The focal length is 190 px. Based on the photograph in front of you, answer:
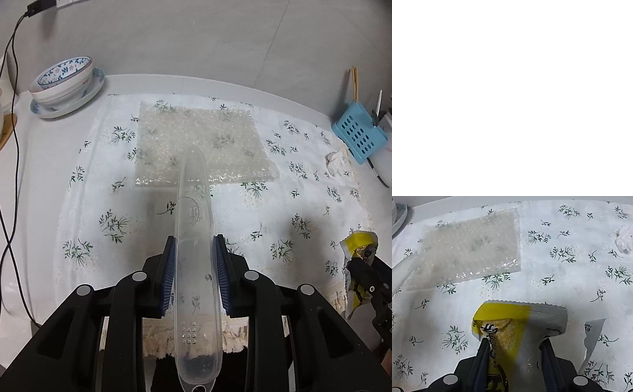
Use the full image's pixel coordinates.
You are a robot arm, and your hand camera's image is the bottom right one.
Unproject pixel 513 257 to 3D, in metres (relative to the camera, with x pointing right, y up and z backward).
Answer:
(0.002, 0.062, -0.319)

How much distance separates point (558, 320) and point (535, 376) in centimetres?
3.8

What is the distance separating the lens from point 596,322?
9.28 inches

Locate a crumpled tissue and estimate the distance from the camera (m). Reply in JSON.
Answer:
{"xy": [630, 236], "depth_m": 0.282}

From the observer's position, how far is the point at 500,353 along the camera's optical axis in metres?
0.116

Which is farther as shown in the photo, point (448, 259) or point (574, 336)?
point (448, 259)

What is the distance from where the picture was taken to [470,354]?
0.800 feet

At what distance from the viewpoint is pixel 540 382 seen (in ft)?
0.356

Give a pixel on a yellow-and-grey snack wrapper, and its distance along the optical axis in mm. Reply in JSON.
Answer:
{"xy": [522, 322], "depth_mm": 116}

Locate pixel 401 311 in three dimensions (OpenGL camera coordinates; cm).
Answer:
(-20.1, -3.1, -30.4)

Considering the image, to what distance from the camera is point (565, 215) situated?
1.183 ft

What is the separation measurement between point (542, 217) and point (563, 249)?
98 mm

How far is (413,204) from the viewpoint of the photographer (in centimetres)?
51.2

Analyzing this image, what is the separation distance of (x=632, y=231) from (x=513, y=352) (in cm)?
31.2

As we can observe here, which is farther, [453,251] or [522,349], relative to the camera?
[453,251]

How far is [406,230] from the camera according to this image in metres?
0.421

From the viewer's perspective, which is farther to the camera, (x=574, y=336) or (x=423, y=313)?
(x=423, y=313)

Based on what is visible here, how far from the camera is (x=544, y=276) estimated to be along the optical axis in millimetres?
289

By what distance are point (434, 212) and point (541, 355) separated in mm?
504
